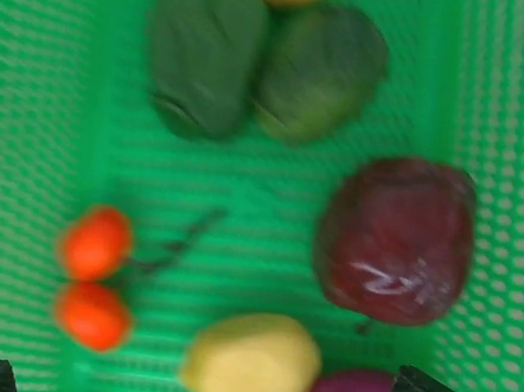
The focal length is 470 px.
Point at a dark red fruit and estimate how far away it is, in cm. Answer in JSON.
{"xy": [394, 246], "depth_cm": 19.6}
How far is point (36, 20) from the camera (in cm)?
22.5
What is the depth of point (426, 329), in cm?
25.0
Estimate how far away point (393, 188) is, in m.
0.202
